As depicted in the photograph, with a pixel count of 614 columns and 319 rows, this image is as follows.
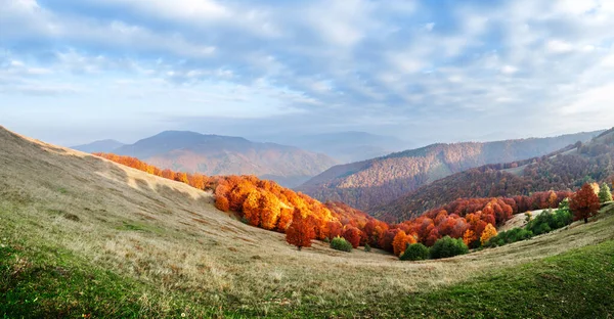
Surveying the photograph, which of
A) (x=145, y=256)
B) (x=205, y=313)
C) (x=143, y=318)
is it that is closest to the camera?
(x=143, y=318)

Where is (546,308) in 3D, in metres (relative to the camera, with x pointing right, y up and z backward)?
(11.85, -7.35, -13.44)

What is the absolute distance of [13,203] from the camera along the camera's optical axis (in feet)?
91.7

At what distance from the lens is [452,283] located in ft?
62.5

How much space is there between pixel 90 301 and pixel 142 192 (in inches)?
2952

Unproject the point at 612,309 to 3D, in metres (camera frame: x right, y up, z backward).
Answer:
(15.16, -7.44, -13.51)

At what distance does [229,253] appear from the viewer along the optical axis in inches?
1399

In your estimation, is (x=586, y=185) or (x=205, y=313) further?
(x=586, y=185)

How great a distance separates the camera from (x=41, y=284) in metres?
8.91

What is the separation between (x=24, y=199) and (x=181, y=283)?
29826 millimetres

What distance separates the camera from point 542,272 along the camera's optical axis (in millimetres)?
18234

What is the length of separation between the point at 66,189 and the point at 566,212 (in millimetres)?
119015

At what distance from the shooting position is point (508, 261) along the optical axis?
3044 cm

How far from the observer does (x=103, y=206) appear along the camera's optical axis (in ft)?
148

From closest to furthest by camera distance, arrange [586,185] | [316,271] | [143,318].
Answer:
[143,318] < [316,271] < [586,185]

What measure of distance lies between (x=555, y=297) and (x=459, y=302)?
5.42 m

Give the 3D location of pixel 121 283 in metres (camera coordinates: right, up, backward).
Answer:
(-8.34, -5.58, -12.22)

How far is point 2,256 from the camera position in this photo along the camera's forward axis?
10156mm

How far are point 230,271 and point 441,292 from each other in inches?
638

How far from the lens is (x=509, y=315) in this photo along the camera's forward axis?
12.8 meters

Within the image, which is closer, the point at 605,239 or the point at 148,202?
the point at 605,239

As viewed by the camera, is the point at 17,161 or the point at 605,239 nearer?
the point at 605,239

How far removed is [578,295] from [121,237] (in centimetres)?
3636
